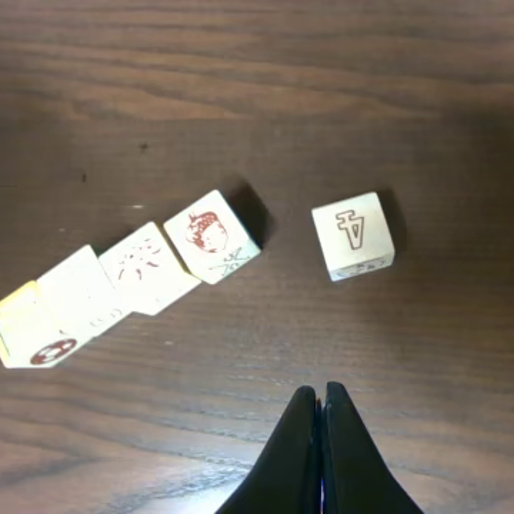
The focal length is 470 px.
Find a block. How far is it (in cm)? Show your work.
Location: (351, 227)
Opposite edges: (322, 245), (388, 227)
Apparent size = √((388 − 322)² + (245 − 227)²) = 68 px
Actual size ≈ 3.0 cm
Depth = focal length × actual size ÷ apparent size = 470 × 3.0 ÷ 68 = 20.7 cm
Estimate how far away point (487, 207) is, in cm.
23.0
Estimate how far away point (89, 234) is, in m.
0.249
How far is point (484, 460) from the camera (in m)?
0.204
